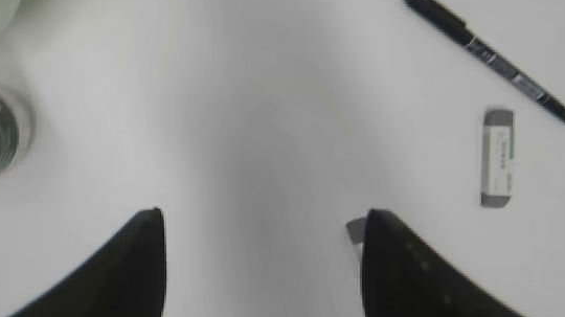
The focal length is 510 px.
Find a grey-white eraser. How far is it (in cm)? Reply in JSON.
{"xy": [499, 121], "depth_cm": 32.7}
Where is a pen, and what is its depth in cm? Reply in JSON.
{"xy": [425, 6], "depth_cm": 32.0}
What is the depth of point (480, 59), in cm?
32.7
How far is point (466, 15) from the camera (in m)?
0.330
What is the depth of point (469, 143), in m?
0.335
